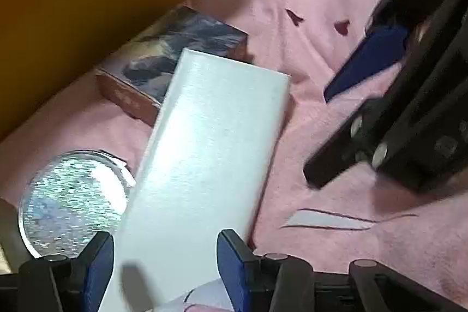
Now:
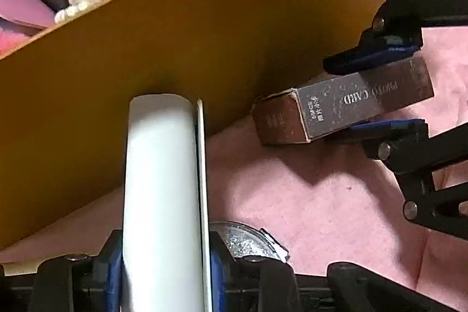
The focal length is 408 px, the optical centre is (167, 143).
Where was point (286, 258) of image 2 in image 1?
[122, 174]
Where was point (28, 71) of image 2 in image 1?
out of view
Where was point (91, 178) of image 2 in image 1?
out of view
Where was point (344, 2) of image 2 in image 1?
out of view
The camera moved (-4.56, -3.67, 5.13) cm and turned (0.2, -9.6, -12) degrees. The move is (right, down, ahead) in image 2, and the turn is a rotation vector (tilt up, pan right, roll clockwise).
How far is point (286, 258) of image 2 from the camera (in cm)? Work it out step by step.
Match in image 1: (122, 174)
Lens distortion: too large to triangulate
Estimated depth ≈ 17.7 cm
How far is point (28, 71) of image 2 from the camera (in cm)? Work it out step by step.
Match in image 1: out of view, so can't triangulate
Estimated depth ≈ 12.9 cm
